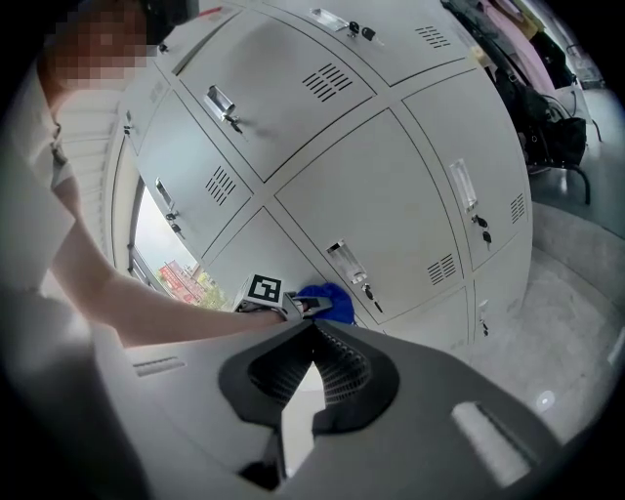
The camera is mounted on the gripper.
> How far away from the viewer does the surface at <347, 269> sit?
29.9 centimeters
> Checking: how far is the surface at <340, 136> from my camera right now?
20.3 centimeters
> What is the true 3D distance from the surface at <396, 147> to the surface at <347, 269>?
24.1 centimeters
> Can you tell if the surface at <186, 288> is more than 140 centimeters away from the camera?
yes
> The surface at <438, 343> and the surface at <325, 223>: which of them is farther from the lens?
the surface at <438, 343>
